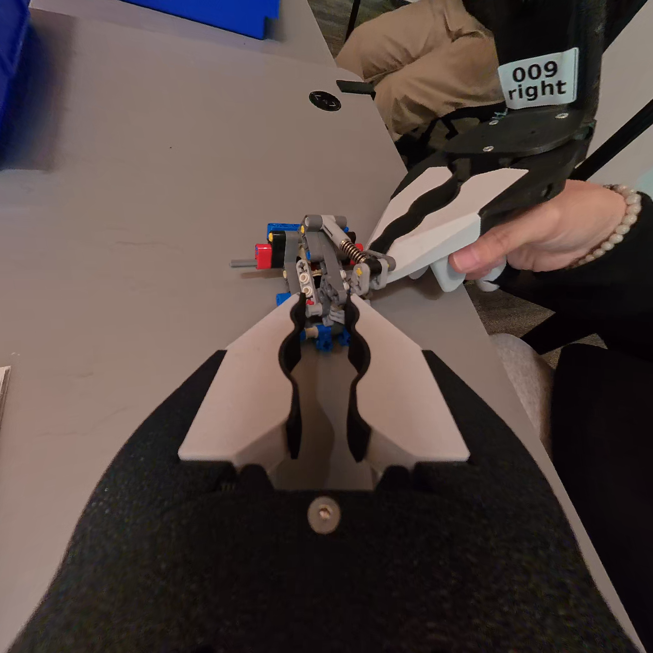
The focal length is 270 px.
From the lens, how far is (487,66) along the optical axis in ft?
2.17

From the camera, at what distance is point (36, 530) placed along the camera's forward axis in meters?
0.11

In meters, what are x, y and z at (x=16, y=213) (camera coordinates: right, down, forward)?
(-0.182, -0.066, 0.161)

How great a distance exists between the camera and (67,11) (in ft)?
0.97

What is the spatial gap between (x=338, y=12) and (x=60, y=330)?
333.4 centimetres

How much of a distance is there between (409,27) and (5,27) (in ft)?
2.96

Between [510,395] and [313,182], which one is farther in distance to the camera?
[313,182]

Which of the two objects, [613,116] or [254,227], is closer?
[254,227]

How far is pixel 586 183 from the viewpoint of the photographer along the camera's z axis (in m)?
0.17

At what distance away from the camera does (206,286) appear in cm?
17.1

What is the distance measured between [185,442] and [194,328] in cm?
10.5

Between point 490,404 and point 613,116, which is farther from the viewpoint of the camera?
point 613,116

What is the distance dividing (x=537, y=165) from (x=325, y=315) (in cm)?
13.7

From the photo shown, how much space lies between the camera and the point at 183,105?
23.7 centimetres

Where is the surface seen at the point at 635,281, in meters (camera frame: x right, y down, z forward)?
(0.225, -0.033, 0.199)

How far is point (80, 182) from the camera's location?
0.592 ft

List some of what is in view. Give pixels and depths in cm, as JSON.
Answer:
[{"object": "half-built brick model", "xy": [311, 268], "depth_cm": 15.2}]

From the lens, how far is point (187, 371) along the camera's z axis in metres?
0.15
